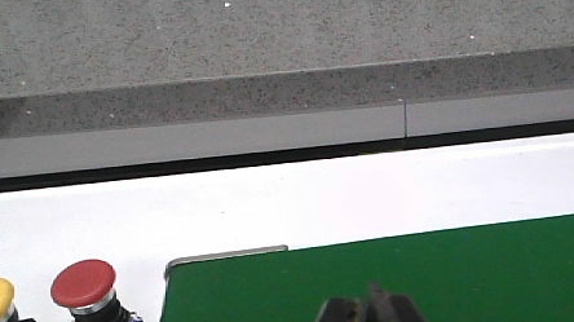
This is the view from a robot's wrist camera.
Width-wise, the red button at <84, 282> comes in at 4 centimetres.
The red button at <84, 282> lies at roughly 39 centimetres from the camera.
